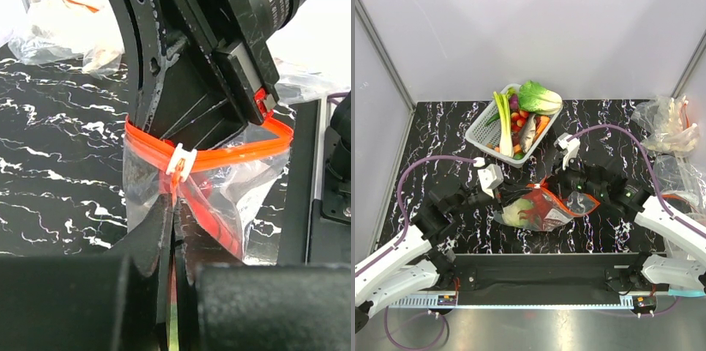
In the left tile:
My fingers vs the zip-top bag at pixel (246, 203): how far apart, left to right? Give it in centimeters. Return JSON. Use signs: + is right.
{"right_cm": 4.1}
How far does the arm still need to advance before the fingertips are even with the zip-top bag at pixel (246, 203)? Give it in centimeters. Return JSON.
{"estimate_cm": 2.5}
